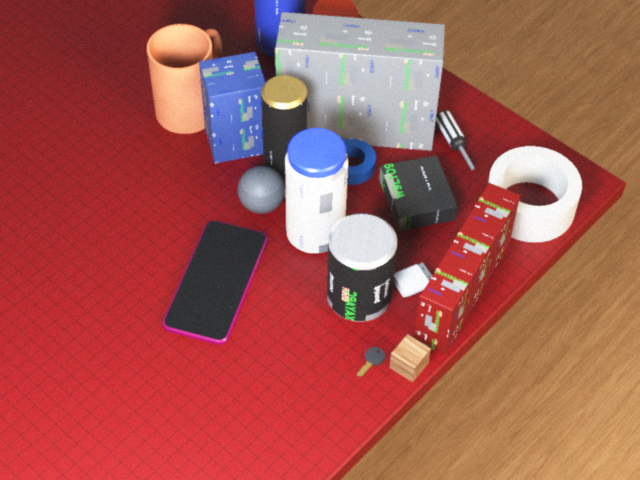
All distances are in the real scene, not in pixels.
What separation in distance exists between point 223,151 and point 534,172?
379 millimetres

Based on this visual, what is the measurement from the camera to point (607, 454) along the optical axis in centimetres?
235.7

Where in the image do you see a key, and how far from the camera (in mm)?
(372, 359), 1376 mm

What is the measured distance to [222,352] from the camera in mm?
1382

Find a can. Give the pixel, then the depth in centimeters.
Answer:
(361, 267), 132.3 centimeters

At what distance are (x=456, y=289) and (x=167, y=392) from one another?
0.330 meters

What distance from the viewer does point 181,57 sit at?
5.157ft

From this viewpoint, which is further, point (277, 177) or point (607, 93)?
point (607, 93)

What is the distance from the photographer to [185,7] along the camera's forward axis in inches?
67.45

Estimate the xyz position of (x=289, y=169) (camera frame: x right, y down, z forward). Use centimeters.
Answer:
(-3.3, -7.7, 136.9)

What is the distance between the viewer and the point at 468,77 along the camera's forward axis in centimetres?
294.4

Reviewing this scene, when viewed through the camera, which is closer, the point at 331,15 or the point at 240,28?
the point at 331,15

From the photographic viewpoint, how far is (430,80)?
146.4 cm

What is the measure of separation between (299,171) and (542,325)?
4.234 feet

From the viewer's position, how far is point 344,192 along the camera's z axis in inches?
55.17

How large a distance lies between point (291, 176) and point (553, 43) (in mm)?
1798

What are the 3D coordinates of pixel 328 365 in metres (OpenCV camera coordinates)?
(0.009, 0.138, 1.374)

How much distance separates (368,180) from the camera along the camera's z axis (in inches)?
60.35

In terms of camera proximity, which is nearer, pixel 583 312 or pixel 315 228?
pixel 315 228
